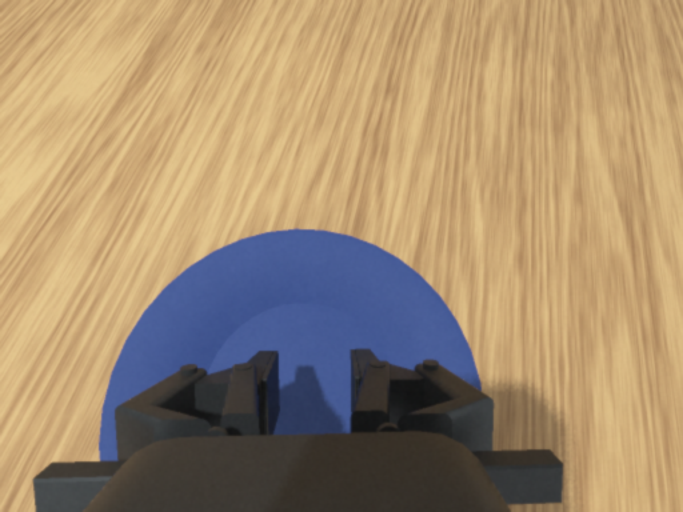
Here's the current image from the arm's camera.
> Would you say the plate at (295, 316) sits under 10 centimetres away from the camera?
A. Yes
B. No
B.
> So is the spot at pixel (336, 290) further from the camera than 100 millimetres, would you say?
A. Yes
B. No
A.
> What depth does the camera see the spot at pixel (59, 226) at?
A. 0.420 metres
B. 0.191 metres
B.
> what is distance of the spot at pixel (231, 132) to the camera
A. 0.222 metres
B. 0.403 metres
A.
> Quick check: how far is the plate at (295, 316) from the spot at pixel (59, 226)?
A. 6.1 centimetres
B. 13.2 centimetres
B.
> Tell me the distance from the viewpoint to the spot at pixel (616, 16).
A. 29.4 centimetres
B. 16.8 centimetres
A.
